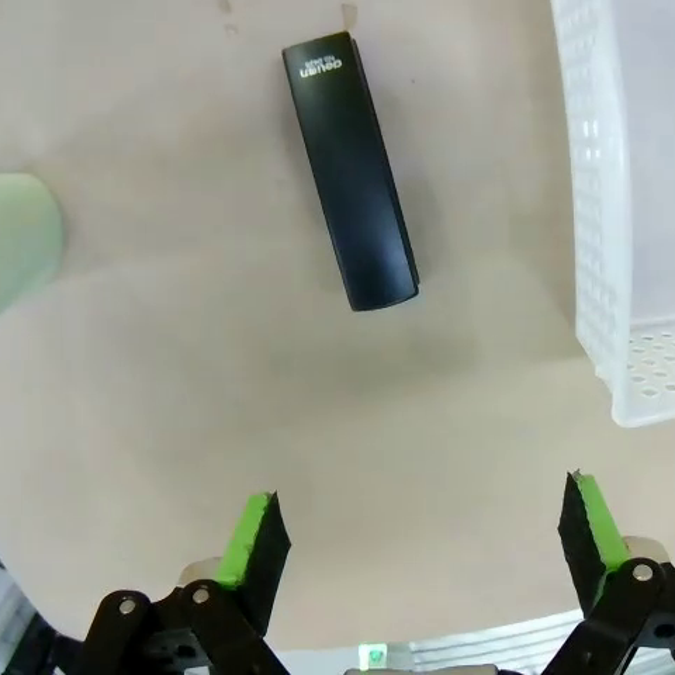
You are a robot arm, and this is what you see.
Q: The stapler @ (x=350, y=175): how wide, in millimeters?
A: 29 millimetres.
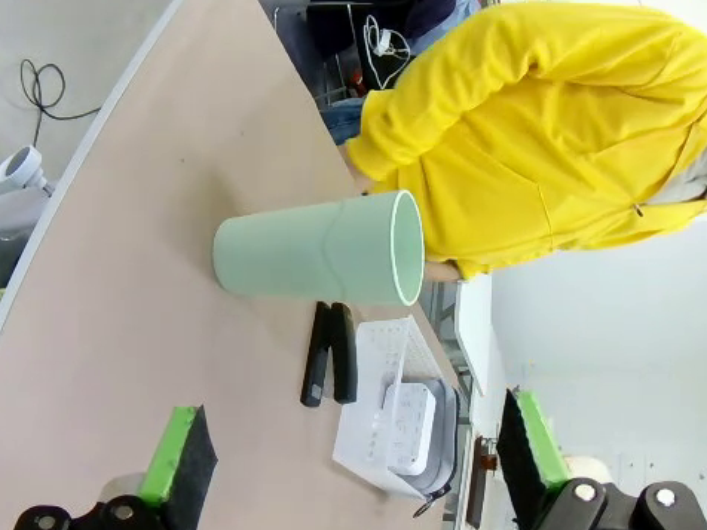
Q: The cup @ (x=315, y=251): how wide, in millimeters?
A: 74 millimetres.
